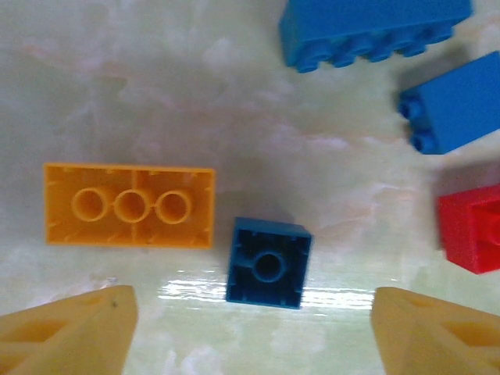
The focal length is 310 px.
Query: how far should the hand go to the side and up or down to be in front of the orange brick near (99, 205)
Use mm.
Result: Left: 63 millimeters, then up: 5 millimeters.
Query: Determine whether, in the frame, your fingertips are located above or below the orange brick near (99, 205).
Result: Below.
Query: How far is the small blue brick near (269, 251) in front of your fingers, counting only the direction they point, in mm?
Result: 28 millimeters.
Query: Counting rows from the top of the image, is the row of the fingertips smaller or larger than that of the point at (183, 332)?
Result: Smaller.
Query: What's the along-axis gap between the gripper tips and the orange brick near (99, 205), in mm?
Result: 36 millimeters.
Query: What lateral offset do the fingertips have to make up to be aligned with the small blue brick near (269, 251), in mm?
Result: Right: 6 millimeters.
